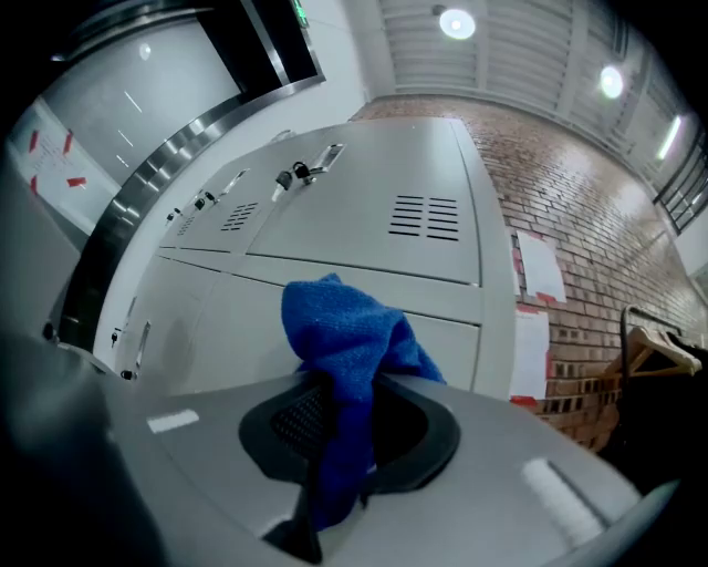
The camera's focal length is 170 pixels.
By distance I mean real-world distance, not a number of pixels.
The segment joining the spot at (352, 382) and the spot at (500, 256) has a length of 6.1 inches.
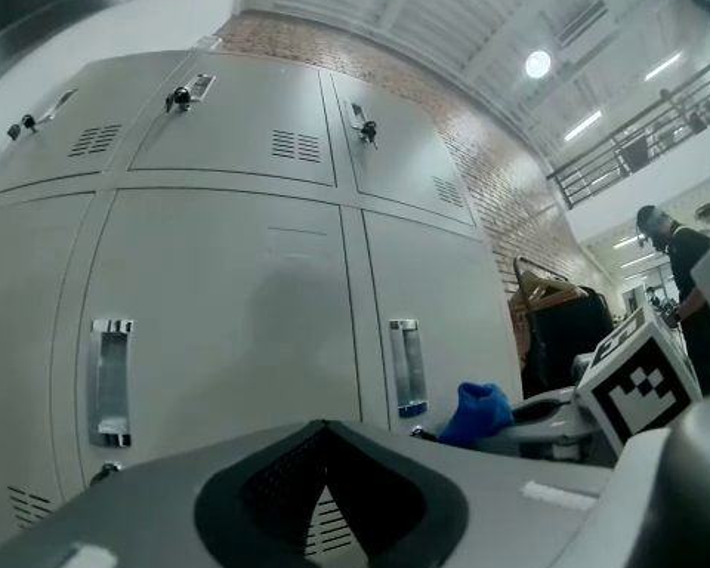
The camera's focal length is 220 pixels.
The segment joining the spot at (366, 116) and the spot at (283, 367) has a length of 19.2 inches.
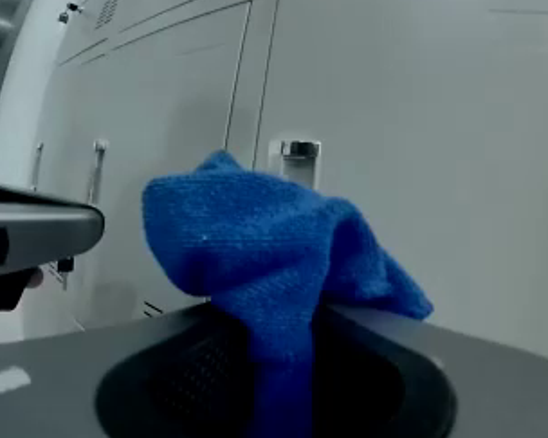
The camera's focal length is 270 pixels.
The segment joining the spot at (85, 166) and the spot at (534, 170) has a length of 19.4 inches.
